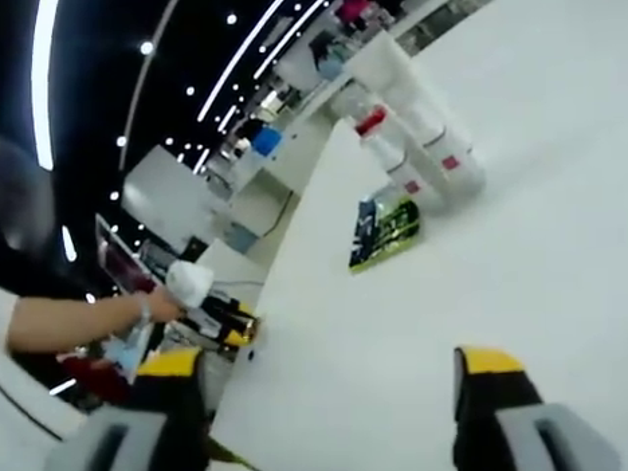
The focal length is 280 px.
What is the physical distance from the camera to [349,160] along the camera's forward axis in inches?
26.75

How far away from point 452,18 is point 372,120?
311.6 centimetres

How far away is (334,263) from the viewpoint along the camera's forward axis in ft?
1.411

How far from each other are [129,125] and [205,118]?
6.450ft

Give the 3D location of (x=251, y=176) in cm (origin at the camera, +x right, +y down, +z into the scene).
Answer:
(-75.3, -70.4, 327.1)

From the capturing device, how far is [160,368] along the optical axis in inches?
3.56

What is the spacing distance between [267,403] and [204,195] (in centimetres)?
421.5

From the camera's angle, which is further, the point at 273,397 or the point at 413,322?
the point at 273,397

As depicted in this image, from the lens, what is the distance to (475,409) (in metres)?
0.062

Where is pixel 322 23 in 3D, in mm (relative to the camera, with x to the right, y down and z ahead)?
(99, -3949, 4158)

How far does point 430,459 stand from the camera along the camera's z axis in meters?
0.137

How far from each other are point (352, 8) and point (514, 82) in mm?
4411

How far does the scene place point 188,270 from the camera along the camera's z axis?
417 mm

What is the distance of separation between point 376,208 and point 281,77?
543.5 centimetres

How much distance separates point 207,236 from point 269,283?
3.739 metres

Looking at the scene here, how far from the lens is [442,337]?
0.202 metres

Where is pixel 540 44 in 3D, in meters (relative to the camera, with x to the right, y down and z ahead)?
(0.369, -0.316, 0.266)

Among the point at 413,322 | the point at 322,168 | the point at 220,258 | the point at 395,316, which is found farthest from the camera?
the point at 220,258

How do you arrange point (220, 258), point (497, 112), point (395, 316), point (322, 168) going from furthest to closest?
point (220, 258) > point (322, 168) > point (497, 112) > point (395, 316)

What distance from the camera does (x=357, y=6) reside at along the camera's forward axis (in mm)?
3198

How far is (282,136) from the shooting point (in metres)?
3.044

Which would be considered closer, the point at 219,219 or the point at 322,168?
the point at 322,168

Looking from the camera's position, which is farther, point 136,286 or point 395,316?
point 136,286
